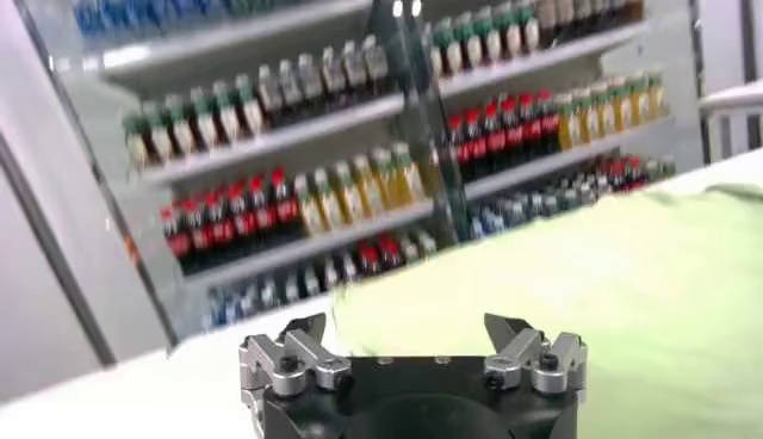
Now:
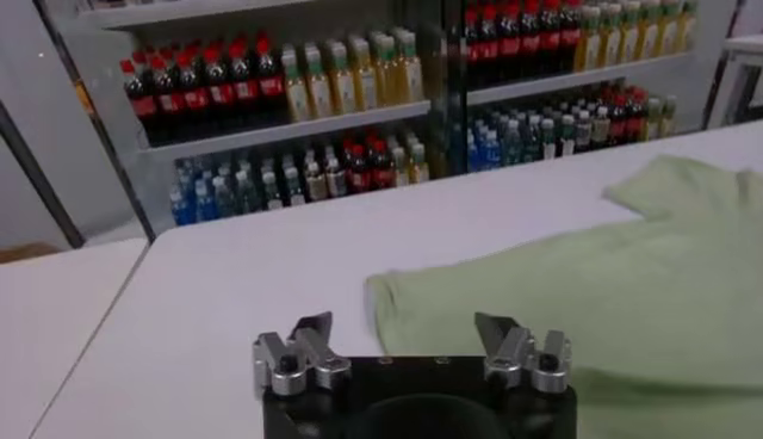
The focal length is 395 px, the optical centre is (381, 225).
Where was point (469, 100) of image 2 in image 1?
[468, 193]
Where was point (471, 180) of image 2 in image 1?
[457, 258]
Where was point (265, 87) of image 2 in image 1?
[282, 213]
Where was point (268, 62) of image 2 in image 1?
[283, 190]
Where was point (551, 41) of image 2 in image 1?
[533, 129]
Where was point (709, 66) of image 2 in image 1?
[693, 123]
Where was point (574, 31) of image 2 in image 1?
[552, 118]
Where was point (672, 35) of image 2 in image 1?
[647, 104]
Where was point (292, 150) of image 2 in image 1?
[313, 263]
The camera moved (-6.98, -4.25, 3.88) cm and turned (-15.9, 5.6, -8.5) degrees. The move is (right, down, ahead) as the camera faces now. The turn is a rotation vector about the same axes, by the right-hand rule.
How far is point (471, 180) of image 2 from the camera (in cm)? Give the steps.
Same point in image 1: (457, 258)
Lens distortion: small
Corrected for the turn = (457, 258) rotated by (15.9, -5.6, 8.5) degrees = (421, 156)
Shift in x = 421 - 471 = -50 px
Pixels from centre = 421 - 381 = 40 px
Depth = (focal length · move right - pixels from centre · move ahead) / shift = (395 · (-6.98) - 40 · 3.88) / (-50) = (-2757.1 - 155.2) / (-50) = -2912.3 / (-50) = 58.2 cm
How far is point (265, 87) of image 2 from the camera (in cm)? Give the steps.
Same point in image 1: (282, 213)
Lens distortion: small
Corrected for the turn = (282, 213) rotated by (15.9, -5.6, 8.5) degrees = (245, 78)
Shift in x = 245 - 265 = -20 px
Pixels from centre = 245 - 381 = -136 px
Depth = (focal length · move right - pixels from centre · move ahead) / shift = (395 · (-6.98) - (-136) · 3.88) / (-20) = (-2757.1 - (-527.68)) / (-20) = -2229.42 / (-20) = 111.5 cm
